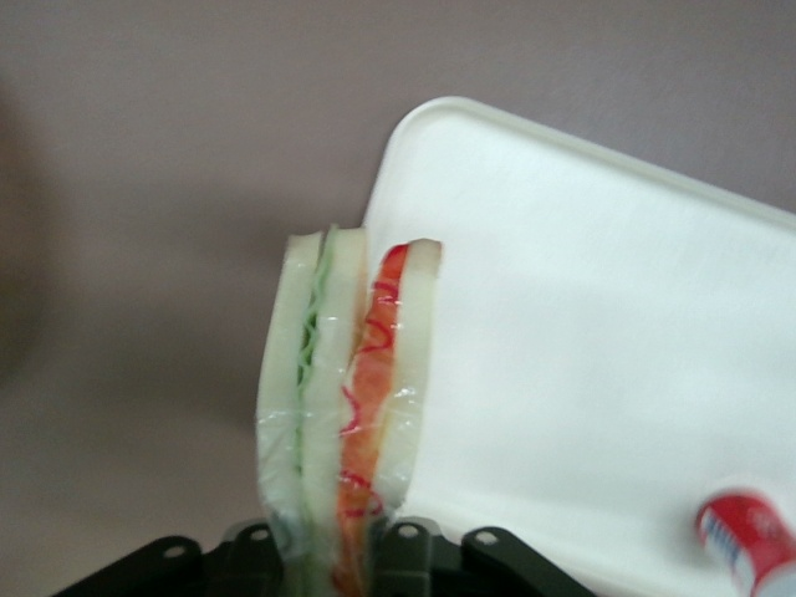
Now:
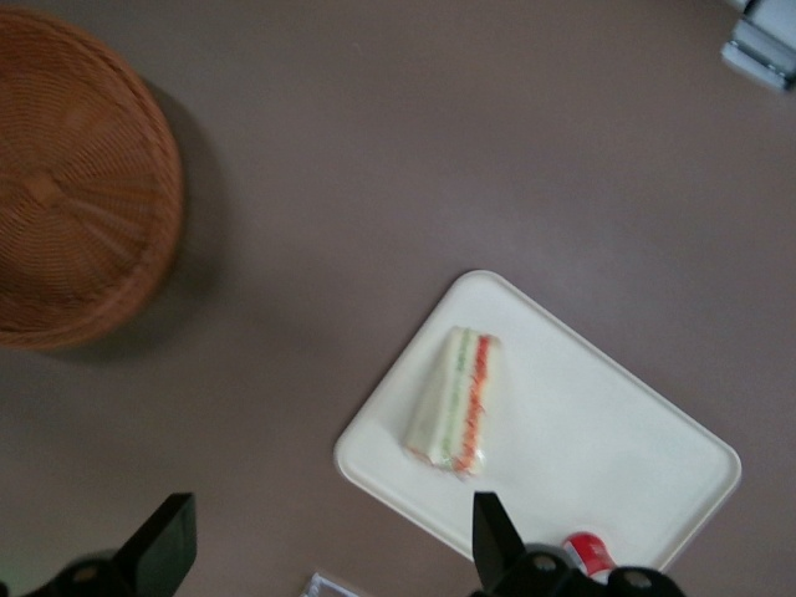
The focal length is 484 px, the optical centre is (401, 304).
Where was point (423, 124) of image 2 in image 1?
out of view
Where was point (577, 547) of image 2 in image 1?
[729, 522]
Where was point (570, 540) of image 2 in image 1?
[710, 511]
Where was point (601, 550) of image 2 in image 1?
[772, 519]
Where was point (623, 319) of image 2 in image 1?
[718, 106]
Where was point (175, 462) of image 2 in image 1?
[104, 510]
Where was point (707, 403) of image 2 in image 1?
out of view
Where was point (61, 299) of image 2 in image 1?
out of view
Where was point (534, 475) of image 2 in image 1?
[619, 418]
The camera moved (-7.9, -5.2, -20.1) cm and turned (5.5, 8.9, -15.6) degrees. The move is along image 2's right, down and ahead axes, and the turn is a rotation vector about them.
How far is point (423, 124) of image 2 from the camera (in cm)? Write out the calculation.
In image 1: out of view, so can't triangulate
Depth ≈ 47.0 cm
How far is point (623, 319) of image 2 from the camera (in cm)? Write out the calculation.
In image 1: (718, 106)
Lens distortion: small
Corrected for the turn = (718, 106) rotated by (-5.5, -8.9, 15.6) degrees = (644, 244)
Parallax in y = 244 − 319 = -75 px
Pixels from centre = 244 − 304 = -60 px
Depth = (focal length × move down − pixels from centre × move ahead) ÷ parallax = (484 × (-5.2) − (-60) × (-20.1)) ÷ (-75) = (-2516.8 − 1206) ÷ (-75) = -3722.8 ÷ (-75) = 49.6 cm
